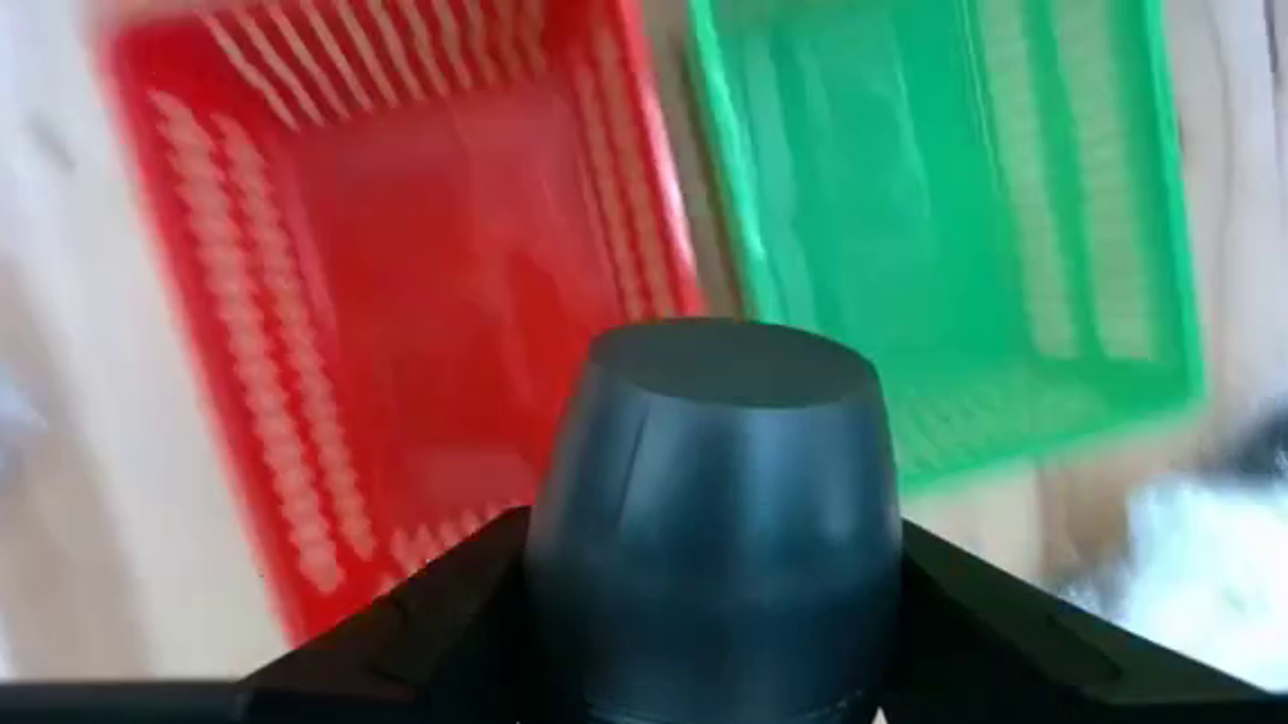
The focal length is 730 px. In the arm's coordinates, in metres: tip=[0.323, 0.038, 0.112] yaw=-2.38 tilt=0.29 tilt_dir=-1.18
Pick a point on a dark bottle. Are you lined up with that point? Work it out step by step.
Dark bottle: pixel (711, 551)
Going straight down, the gripper lands at: (694, 533)
Offset right in the image ~ -0.006 m (as if seen from straight overhead; perspective puts the point's pixel right of the landing spot)
Offset up in the image ~ 0.008 m (as if seen from straight overhead; perspective puts the point's pixel below the landing spot)
Image right, in the arm's axes = (cos(yaw), sin(yaw)) = (cos(-2.38), sin(-2.38)) = (-0.724, -0.690)
Image up, in the arm's axes = (-sin(yaw), cos(yaw)) = (0.690, -0.724)
Move = offset right * image right + offset up * image up = -0.006 * (-0.724, -0.690) + 0.008 * (0.690, -0.724) = (0.010, -0.002) m
Target = tip + move = (0.323, 0.038) + (0.010, -0.002) = (0.333, 0.036) m
Length of the move = sqrt(0.010**2 + (-0.002)**2) = 0.010 m
Lined up (within 0.02 m)? 0.010 < 0.02, so yes
